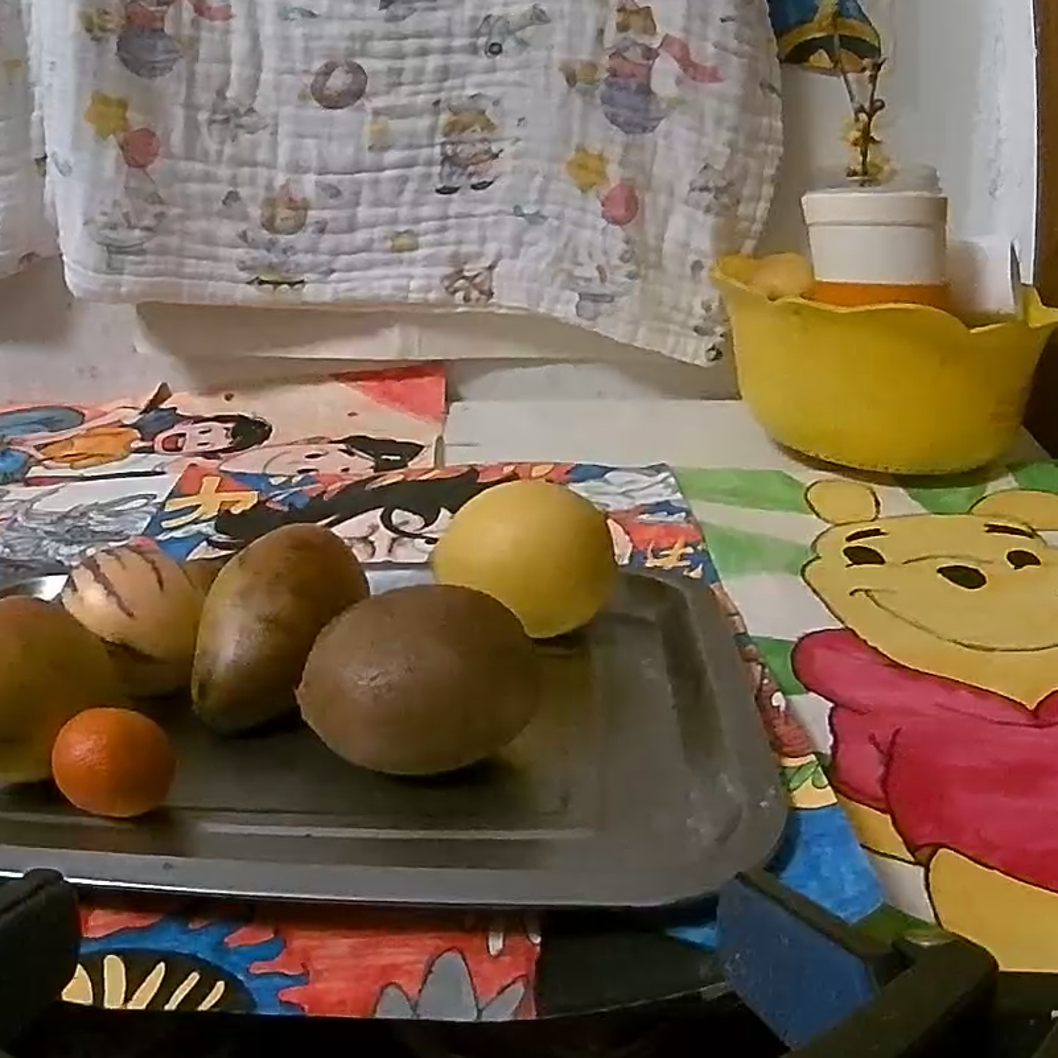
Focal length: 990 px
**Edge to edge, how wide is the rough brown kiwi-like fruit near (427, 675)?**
roughly 2.6 in

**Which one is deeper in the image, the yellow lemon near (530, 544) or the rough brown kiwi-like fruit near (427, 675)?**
The yellow lemon is further.

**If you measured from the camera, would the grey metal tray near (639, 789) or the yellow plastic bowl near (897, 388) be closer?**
The grey metal tray, I think.

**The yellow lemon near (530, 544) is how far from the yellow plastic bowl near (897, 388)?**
Looks like 9.6 in.

